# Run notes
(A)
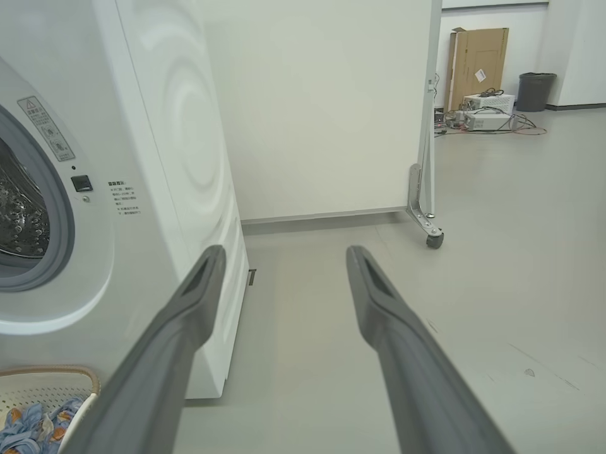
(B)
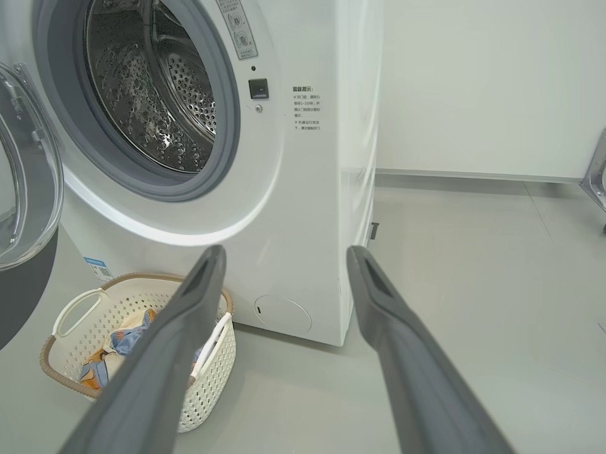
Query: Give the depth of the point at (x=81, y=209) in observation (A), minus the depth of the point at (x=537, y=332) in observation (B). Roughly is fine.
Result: -22 centimeters
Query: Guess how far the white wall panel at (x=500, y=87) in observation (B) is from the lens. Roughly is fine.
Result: 81 centimeters
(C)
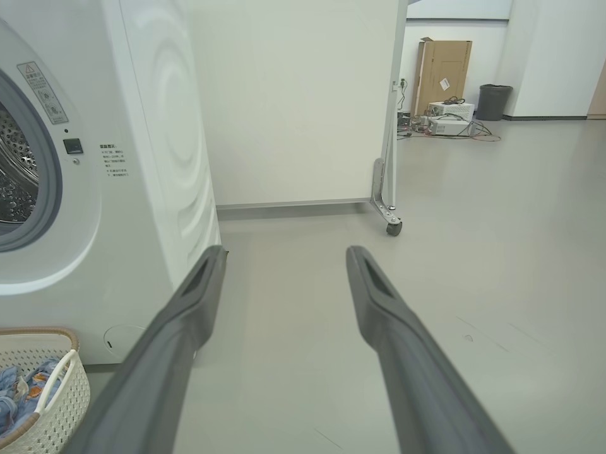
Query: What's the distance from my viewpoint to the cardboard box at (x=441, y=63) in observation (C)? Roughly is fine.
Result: 283 centimeters
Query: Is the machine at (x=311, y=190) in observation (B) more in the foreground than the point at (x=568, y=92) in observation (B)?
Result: yes
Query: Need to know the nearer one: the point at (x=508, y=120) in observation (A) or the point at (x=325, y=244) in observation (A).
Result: the point at (x=325, y=244) in observation (A)
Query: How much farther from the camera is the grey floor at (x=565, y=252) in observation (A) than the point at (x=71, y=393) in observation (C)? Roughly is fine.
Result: 49 centimeters
